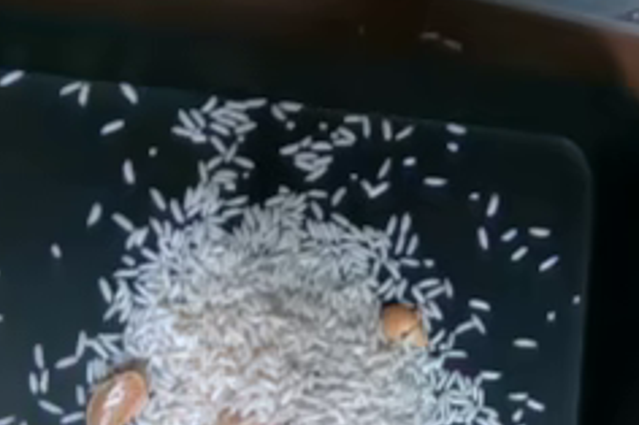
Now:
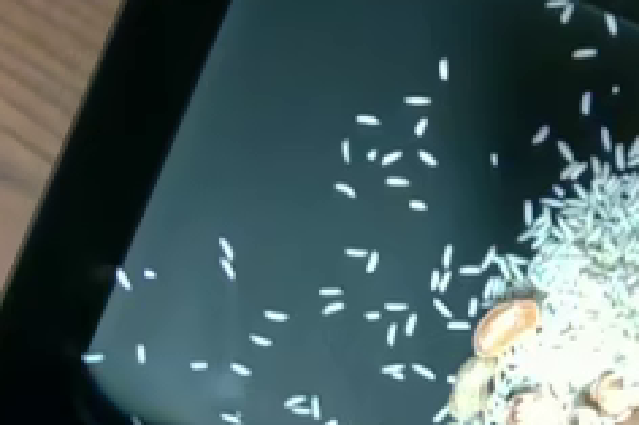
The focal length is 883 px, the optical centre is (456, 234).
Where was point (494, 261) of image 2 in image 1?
[87, 345]
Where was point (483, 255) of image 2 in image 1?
[74, 343]
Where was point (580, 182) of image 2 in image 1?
[147, 246]
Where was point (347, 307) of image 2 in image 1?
out of view
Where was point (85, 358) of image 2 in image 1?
out of view
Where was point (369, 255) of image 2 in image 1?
out of view
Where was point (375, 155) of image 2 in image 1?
out of view
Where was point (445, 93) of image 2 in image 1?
out of view
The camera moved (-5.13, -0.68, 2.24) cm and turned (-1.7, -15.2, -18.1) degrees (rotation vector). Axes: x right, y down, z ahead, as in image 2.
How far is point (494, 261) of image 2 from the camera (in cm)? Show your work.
Match in image 1: (87, 345)
Lens distortion: small
Corrected for the turn = (87, 345) rotated by (1.7, 15.2, 18.1) degrees = (326, 236)
Shift in x = 326 - 494 = -168 px
Pixels from centre = 326 - 456 = -130 px
Depth = (focal length * move right - pixels from centre * move ahead) / shift = (883 * (-5.13) - (-130) * 2.24) / (-168) = (-4529.79 - (-291.2)) / (-168) = -4238.59 / (-168) = 25.2 cm
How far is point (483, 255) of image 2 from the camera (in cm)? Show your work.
Match in image 1: (74, 343)
Lens distortion: small
Corrected for the turn = (74, 343) rotated by (1.7, 15.2, 18.1) degrees = (316, 230)
Shift in x = 316 - 483 = -167 px
Pixels from centre = 316 - 456 = -140 px
Depth = (focal length * move right - pixels from centre * move ahead) / shift = (883 * (-5.13) - (-140) * 2.24) / (-167) = (-4529.79 - (-313.6)) / (-167) = -4216.19 / (-167) = 25.2 cm
